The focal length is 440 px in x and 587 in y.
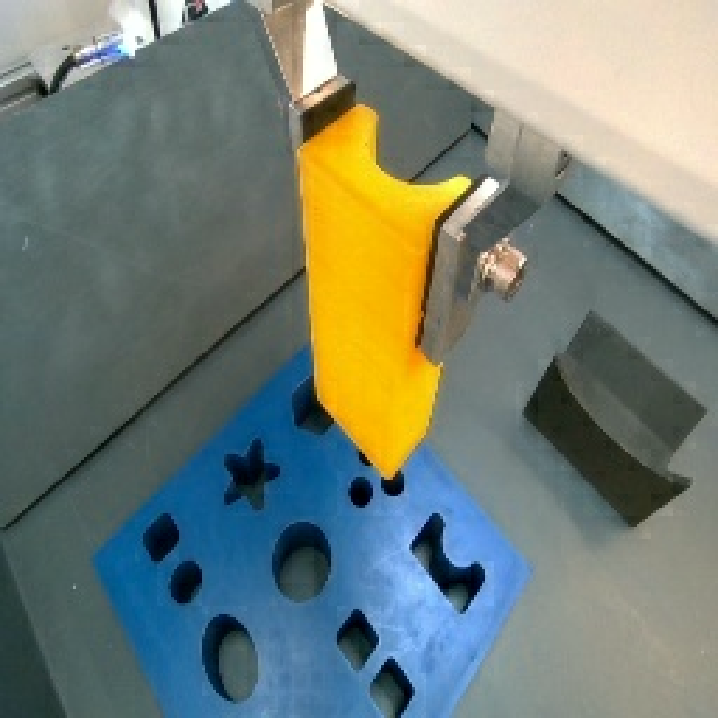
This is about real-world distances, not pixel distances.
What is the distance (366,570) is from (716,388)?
15.84 inches

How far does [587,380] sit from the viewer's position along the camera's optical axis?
0.446 metres

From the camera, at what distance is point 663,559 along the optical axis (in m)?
0.377

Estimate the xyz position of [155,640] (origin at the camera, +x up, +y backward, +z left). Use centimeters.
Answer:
(-14.2, -29.5, 13.2)

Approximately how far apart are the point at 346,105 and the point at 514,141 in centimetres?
6.2

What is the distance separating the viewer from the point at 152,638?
0.970 ft

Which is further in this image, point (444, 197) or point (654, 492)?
point (654, 492)

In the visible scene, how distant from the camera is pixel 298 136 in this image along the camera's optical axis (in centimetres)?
12.8

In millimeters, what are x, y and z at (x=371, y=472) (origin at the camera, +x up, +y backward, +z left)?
(-66, -350, -17)

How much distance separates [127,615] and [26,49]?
689 mm

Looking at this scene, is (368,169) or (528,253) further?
(528,253)

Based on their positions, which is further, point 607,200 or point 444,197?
point 607,200

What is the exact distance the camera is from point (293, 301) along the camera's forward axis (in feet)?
1.582

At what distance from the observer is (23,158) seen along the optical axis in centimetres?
33.7

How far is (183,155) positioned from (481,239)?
0.376 meters

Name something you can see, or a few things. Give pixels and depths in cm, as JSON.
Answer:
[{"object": "blue board", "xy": [169, 576], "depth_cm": 31.3}]

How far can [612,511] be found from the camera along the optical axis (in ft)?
1.293

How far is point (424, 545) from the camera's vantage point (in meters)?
0.363
